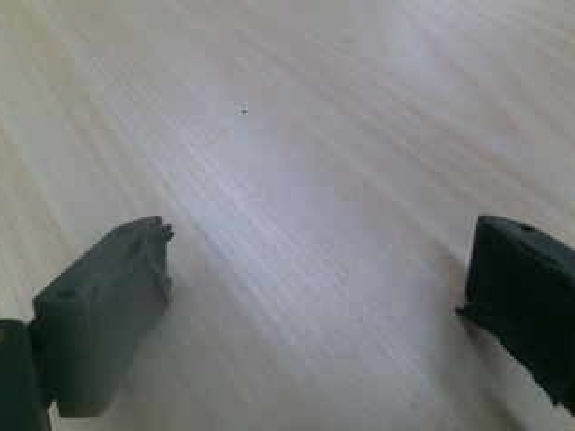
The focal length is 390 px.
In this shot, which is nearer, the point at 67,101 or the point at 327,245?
the point at 327,245

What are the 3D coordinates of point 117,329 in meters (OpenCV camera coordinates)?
(-0.031, 0.021, 0.070)

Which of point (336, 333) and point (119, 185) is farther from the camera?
point (119, 185)

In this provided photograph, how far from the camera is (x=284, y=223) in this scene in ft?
0.375

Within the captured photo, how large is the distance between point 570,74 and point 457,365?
120mm

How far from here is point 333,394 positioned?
9.3 centimetres

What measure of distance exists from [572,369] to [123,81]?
152 millimetres

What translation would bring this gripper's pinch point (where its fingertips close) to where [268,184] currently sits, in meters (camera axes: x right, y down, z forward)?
(-0.013, -0.016, 0.009)

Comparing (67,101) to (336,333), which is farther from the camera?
(67,101)

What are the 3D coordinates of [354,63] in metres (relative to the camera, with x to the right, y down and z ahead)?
(0.025, -0.057, 0.147)

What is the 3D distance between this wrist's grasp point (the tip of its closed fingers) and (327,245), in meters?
0.005

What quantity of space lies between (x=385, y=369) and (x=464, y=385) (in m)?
0.019

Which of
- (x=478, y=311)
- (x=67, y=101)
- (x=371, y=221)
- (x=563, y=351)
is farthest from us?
(x=67, y=101)

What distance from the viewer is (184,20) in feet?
0.522

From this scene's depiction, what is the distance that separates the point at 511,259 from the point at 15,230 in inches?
5.06

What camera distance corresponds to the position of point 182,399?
92mm

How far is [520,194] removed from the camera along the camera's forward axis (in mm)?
120

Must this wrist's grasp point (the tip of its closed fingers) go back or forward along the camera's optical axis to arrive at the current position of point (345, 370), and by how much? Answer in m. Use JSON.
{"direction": "back", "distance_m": 0.017}

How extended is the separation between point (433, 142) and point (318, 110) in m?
0.040

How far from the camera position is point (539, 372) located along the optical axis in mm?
72

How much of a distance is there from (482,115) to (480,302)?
0.247 ft

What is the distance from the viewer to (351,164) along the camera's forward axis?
4.92 inches

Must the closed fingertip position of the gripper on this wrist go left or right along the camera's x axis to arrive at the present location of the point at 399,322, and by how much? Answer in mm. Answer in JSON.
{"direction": "right", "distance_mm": 21}

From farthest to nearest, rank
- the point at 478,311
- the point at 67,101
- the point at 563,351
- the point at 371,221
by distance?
the point at 67,101, the point at 371,221, the point at 478,311, the point at 563,351

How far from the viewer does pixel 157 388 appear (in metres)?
0.093

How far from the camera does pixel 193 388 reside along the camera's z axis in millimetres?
93

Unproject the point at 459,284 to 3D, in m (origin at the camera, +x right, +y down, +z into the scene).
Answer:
(0.046, 0.019, 0.106)
